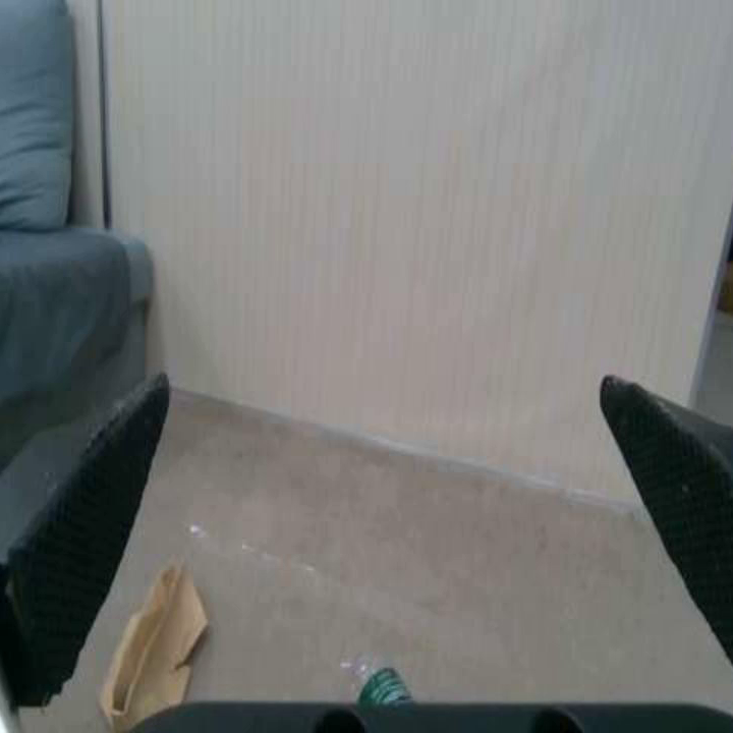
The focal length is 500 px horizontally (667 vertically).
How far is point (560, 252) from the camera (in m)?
0.943
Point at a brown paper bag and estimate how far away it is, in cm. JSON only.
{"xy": [153, 653], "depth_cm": 58.7}
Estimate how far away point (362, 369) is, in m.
1.118
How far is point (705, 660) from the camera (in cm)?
67.3
